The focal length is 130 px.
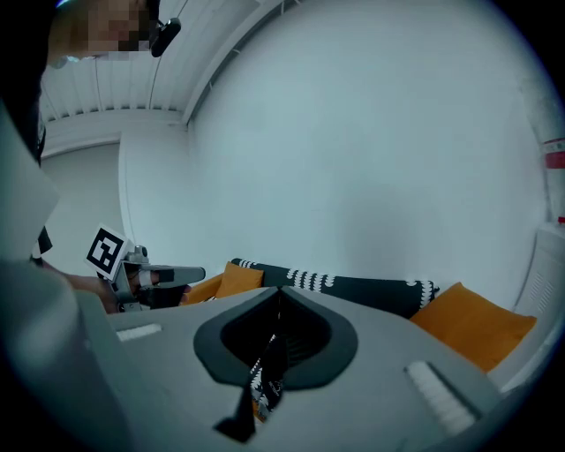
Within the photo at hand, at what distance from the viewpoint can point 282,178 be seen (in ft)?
2.442

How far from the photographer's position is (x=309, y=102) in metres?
0.531

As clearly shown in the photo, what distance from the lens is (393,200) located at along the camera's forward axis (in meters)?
0.424

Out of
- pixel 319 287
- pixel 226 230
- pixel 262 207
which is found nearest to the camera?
pixel 319 287

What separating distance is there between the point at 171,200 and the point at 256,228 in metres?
1.263

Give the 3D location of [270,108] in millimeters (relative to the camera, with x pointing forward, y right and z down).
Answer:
(675, -68, -718)

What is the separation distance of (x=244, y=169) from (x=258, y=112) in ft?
1.335

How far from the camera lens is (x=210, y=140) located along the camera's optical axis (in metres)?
1.163

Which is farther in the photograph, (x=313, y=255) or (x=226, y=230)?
(x=226, y=230)

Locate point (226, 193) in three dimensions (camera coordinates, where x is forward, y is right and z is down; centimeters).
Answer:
(112.3, -48.9, -26.8)

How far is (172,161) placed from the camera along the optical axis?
4.408ft

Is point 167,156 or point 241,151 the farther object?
point 167,156

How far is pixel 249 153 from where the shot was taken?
0.862 m

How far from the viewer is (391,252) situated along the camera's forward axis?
1.499 ft

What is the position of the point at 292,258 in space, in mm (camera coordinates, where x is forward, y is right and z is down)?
(811, 69, 213)

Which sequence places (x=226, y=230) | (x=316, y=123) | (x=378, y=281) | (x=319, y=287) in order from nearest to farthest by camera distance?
(x=378, y=281)
(x=316, y=123)
(x=319, y=287)
(x=226, y=230)

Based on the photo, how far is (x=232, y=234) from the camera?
46.60 inches

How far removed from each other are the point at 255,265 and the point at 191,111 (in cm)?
204.7

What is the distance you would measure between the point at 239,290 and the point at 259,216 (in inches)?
22.45

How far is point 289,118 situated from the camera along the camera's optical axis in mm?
625

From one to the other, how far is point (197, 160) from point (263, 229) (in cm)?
134.7

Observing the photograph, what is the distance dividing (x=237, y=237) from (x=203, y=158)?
1008mm

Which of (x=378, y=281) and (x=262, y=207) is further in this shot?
(x=262, y=207)
